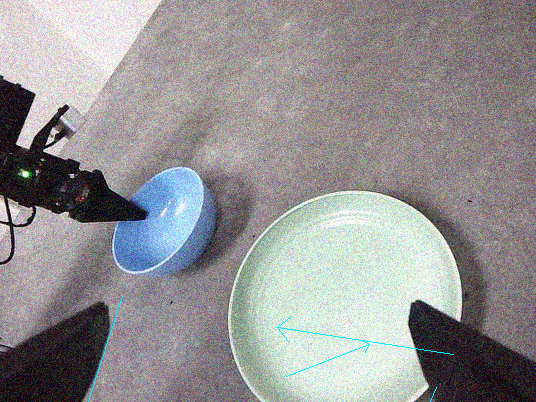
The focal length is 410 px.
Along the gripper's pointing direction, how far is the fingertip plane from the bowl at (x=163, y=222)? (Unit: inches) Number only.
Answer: 14.5
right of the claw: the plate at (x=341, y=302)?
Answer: yes
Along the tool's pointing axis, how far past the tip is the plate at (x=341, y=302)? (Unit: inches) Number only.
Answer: 7.7
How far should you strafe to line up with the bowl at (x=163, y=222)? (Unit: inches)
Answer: left: 4.7
